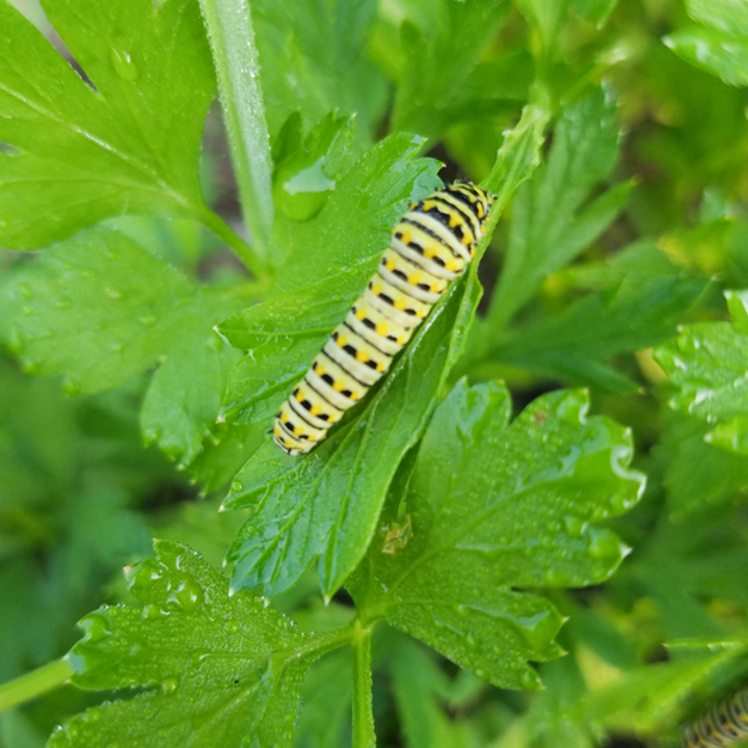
> When you look at this photo, can you tell me which of the two, the caterpillar body segment at (x=385, y=313) or point (x=578, y=190), is positioned farther away from the camera that took it?
point (x=578, y=190)
> Find the depth of the green leaf at (x=371, y=427).
8.9 cm
> At what distance from the camera does the background leaf at (x=559, y=205) appear?
11.6 cm
